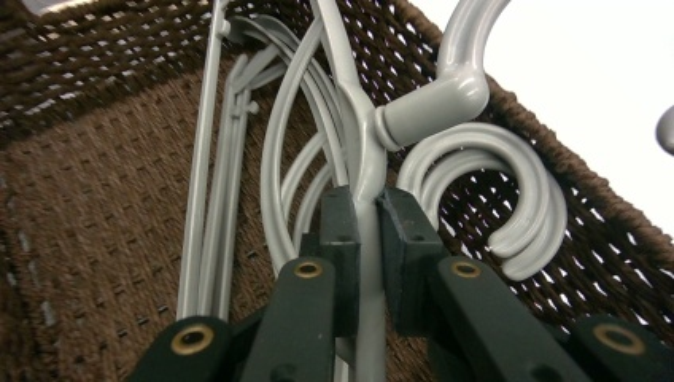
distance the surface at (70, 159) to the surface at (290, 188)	16.1 cm
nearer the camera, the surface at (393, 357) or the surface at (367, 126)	the surface at (367, 126)
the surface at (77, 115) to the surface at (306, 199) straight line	18.9 cm
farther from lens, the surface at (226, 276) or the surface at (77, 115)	the surface at (77, 115)
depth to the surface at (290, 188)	21.7 cm
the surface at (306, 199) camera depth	22.5 cm
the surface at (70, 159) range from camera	24.1 cm
